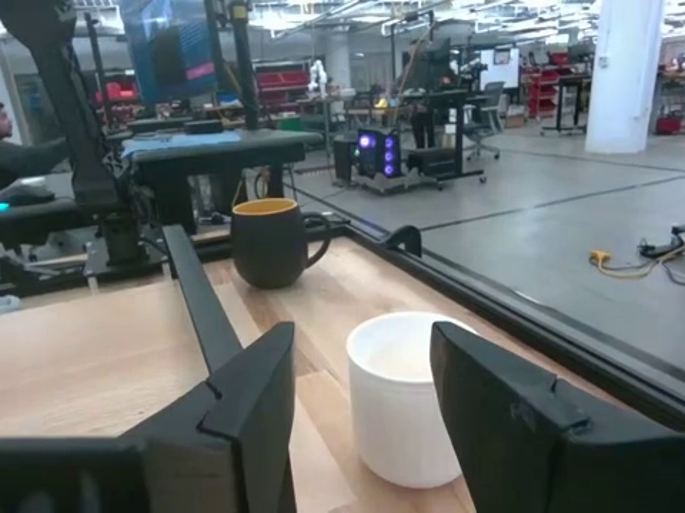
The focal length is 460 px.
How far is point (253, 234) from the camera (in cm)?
59.0
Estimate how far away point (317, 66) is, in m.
5.151
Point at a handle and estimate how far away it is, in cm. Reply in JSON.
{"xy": [327, 237], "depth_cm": 73.8}
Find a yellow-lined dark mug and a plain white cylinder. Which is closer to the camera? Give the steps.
Yellow-lined dark mug: pixel (274, 261), depth ≈ 60.0 cm
Plain white cylinder: pixel (404, 443), depth ≈ 28.8 cm
Comparison: 28.8 < 60.0
Closer: plain white cylinder
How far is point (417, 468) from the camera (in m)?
0.294
